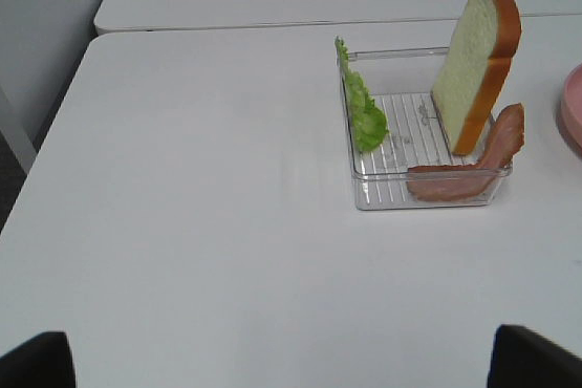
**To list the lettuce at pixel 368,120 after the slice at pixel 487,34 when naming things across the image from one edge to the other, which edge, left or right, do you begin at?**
Right

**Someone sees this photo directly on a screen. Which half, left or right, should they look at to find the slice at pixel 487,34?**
Right

